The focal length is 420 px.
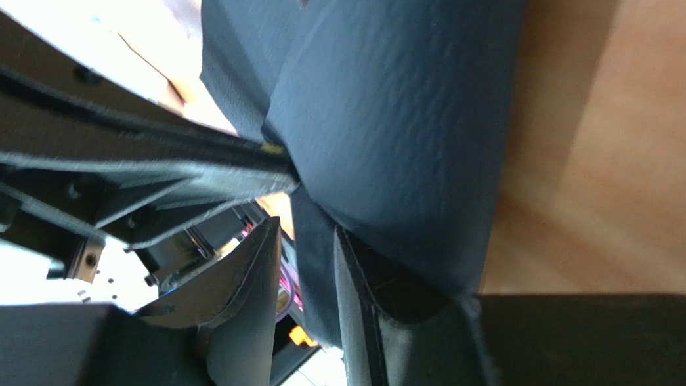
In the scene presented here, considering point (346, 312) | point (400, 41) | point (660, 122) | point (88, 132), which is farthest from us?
point (88, 132)

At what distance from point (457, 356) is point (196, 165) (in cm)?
12.7

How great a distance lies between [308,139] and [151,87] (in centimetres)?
31.2

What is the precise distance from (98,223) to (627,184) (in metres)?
0.168

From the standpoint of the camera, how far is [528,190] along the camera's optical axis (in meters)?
0.067

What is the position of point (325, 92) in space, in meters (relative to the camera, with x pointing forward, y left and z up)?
(0.093, 0.004, 0.022)

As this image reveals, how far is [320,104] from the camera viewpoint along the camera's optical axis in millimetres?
98

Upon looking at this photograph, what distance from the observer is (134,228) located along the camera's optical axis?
17.8 cm

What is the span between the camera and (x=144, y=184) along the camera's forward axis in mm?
158

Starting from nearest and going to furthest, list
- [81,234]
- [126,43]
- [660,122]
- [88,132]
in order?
[660,122], [88,132], [81,234], [126,43]

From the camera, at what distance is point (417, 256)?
0.107m

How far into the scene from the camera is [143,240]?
0.177 meters

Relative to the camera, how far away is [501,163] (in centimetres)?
6.8

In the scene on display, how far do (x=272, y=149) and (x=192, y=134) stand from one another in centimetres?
3.0

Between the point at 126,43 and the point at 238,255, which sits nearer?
the point at 238,255

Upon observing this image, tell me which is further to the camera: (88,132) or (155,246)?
(155,246)

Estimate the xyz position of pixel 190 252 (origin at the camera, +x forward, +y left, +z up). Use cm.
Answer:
(49.8, 18.4, -7.1)

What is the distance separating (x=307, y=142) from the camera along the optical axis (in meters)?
0.119

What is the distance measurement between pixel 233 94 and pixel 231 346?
5.07 inches

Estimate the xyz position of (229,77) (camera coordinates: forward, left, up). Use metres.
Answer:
(0.161, 0.045, 0.045)

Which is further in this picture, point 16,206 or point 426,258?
point 16,206

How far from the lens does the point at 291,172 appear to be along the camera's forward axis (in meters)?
0.160
